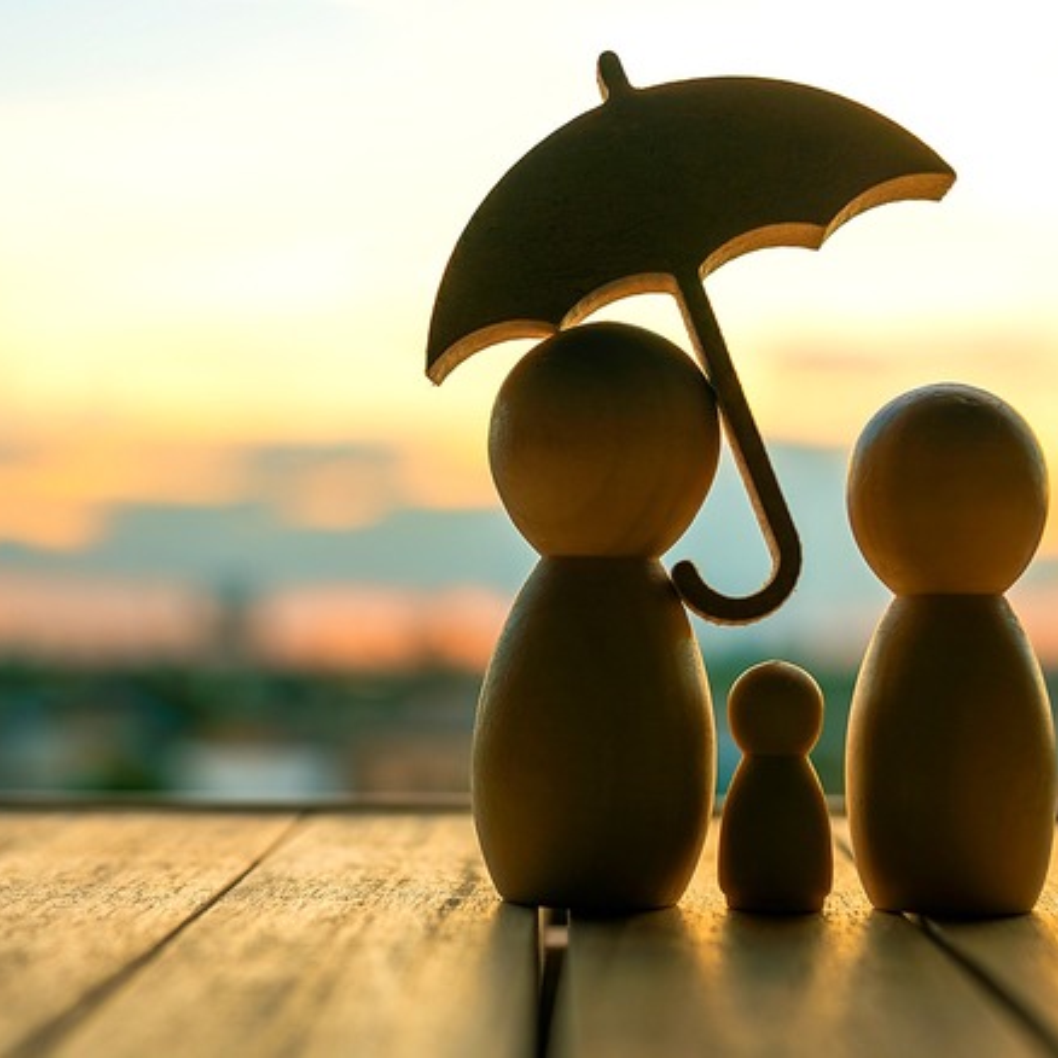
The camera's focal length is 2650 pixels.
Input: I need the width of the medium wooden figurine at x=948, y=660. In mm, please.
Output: Somewhere near 18 mm.
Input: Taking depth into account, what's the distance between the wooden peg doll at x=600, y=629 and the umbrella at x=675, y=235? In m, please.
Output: Roughly 0.042 m.
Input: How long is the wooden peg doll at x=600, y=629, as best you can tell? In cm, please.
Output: It's 5.9 cm long.
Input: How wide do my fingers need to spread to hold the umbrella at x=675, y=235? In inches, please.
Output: 2.1 in
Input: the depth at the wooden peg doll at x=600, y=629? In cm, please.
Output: 26.9 cm or so.
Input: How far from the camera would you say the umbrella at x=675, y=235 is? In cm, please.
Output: About 27.6 cm.
